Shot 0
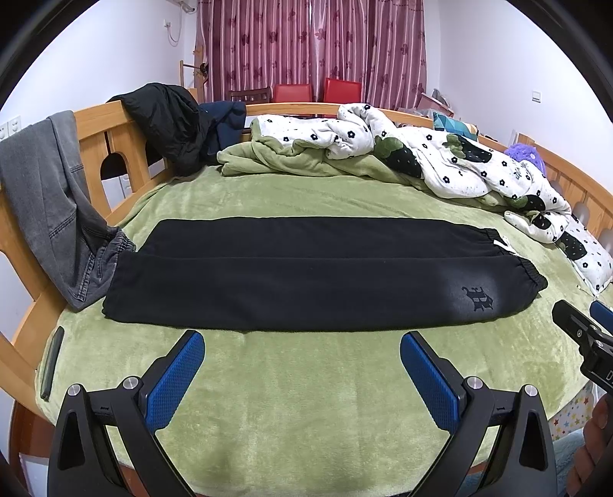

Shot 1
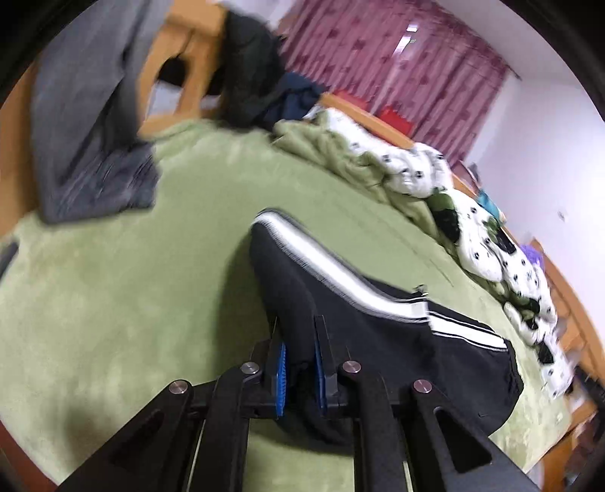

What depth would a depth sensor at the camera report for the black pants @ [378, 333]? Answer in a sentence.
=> From where the picture was taken, the black pants @ [378, 333] is about 10.2 inches away.
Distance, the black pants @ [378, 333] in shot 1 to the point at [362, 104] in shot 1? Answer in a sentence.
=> A straight line from the black pants @ [378, 333] in shot 1 to the point at [362, 104] in shot 1 would be 89.7 inches long.
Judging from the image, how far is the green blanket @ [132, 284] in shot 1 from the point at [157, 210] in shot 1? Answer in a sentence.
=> Taking depth into account, the green blanket @ [132, 284] in shot 1 and the point at [157, 210] in shot 1 are 5.3 inches apart.
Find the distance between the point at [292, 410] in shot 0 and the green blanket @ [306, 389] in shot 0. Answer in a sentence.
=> The distance from the point at [292, 410] in shot 0 to the green blanket @ [306, 389] in shot 0 is 1.3 inches.
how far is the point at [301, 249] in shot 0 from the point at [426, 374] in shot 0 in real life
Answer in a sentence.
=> The point at [426, 374] in shot 0 and the point at [301, 249] in shot 0 sit about 15.6 inches from each other.
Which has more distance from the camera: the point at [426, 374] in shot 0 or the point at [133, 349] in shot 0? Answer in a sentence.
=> Of the two, the point at [133, 349] in shot 0 and the point at [426, 374] in shot 0, the farther is the point at [133, 349] in shot 0.
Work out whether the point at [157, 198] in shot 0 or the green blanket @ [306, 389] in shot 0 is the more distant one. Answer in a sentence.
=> Of the point at [157, 198] in shot 0 and the green blanket @ [306, 389] in shot 0, the more distant from the viewpoint is the point at [157, 198] in shot 0.
